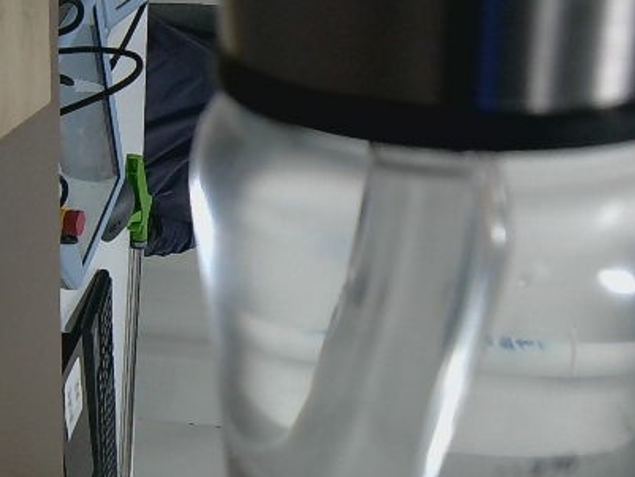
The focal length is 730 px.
Input: Depth check: is the surface at <113, 45> in front of the surface at <37, 466> from the camera's point of view? Yes or no?
Output: No
Input: What distance is the surface at <54, 32> from the camera at (mm)?
Output: Around 475 mm
Input: How much is the distance from the surface at <113, 45> to the surface at <78, 151> (mm)?
Output: Around 203 mm
Input: Give me the direct distance from the surface at <54, 32> to the surface at <49, 181>. (in mm)
Output: Around 110 mm
Input: For the log: distance between the surface at <37, 466> and the surface at <110, 417> (mm)?
Output: Around 485 mm
